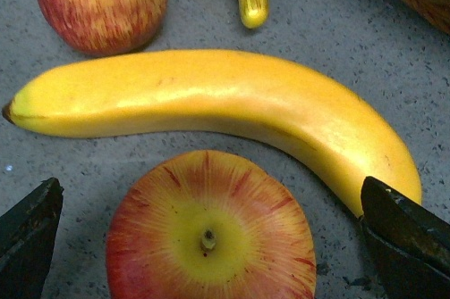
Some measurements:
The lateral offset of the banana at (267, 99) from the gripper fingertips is 3.1 cm to the right.
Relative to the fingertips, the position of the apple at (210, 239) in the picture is lower.
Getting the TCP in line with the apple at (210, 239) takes 0.1 cm to the right and 1.1 cm down.
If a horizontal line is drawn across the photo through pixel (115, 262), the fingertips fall above it.
